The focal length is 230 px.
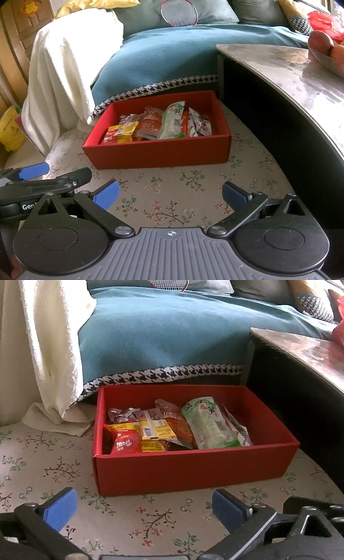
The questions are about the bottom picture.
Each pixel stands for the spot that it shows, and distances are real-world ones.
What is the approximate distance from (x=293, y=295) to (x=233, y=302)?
74.3 centimetres

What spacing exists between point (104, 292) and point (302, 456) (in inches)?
28.19

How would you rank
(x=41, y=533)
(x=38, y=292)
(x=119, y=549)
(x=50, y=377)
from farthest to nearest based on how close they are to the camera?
1. (x=50, y=377)
2. (x=38, y=292)
3. (x=119, y=549)
4. (x=41, y=533)

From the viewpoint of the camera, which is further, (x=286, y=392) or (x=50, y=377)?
(x=286, y=392)

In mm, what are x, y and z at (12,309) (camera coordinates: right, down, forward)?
(-217, -164, 240)

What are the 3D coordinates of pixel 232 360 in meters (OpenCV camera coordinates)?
(0.133, -0.129, 0.480)

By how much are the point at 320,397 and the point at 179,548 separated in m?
0.326

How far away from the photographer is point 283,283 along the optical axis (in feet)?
3.587

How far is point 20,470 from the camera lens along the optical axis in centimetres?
28.3

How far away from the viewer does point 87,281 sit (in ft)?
2.298

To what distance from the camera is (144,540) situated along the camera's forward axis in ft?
0.776

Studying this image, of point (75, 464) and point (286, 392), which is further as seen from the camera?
point (286, 392)

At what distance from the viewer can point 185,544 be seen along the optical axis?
0.238 meters

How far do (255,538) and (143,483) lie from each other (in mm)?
219

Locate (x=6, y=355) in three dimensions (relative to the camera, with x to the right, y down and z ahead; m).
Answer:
(-0.254, -0.109, 0.282)

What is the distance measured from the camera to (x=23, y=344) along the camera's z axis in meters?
0.281

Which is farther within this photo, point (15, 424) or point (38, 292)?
point (15, 424)

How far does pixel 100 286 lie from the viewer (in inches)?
28.60

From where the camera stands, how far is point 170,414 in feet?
1.280

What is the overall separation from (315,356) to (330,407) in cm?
13.8

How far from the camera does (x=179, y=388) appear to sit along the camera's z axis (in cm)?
42.0

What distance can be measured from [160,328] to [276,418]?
0.825 ft

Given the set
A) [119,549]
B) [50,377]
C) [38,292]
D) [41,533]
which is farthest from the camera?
[50,377]
